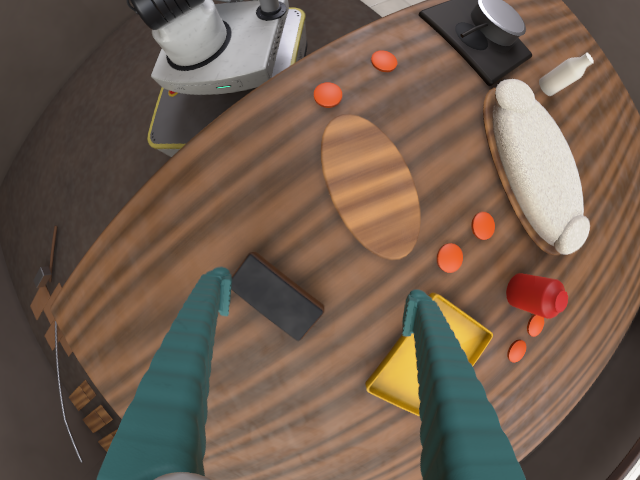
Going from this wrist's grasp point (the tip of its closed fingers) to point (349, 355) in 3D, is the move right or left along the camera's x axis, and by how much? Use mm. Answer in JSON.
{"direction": "right", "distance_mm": 46}

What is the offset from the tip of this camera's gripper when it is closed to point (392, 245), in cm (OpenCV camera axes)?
(10.4, -5.9, 8.3)

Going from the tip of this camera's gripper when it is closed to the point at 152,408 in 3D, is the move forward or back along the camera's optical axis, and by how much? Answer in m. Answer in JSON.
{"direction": "back", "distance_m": 0.238}

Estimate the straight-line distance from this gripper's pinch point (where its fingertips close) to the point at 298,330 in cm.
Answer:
8.3

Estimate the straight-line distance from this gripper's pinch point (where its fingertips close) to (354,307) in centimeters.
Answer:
10.9

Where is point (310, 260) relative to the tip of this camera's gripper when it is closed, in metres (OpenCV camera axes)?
(-0.011, -0.038, 0.091)

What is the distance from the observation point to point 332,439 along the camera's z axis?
388 mm

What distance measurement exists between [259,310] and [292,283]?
58 mm

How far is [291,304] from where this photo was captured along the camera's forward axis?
353mm

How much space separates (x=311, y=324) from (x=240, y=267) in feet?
0.395

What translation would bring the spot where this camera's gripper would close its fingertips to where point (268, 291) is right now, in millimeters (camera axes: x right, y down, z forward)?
(-65, 1, 57)

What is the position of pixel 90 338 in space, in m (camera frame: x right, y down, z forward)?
(-0.454, 0.195, 0.386)

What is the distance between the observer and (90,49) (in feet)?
3.484

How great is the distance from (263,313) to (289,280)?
0.187ft

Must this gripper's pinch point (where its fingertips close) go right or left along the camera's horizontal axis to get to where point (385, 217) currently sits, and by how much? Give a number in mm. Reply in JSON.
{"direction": "right", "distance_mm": 94}

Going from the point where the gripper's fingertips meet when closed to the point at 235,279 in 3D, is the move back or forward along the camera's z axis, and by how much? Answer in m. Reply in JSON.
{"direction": "forward", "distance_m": 0.057}

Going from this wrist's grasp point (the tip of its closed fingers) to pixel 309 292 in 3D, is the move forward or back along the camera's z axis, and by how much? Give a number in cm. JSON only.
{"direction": "forward", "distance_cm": 9.1}

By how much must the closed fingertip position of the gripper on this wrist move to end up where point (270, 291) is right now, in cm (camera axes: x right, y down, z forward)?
(-6.3, 0.1, 5.7)

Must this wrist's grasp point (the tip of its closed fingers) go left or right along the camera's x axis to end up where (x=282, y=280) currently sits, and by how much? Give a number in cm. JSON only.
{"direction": "left", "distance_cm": 4.7}

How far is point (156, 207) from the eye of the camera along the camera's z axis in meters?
0.385
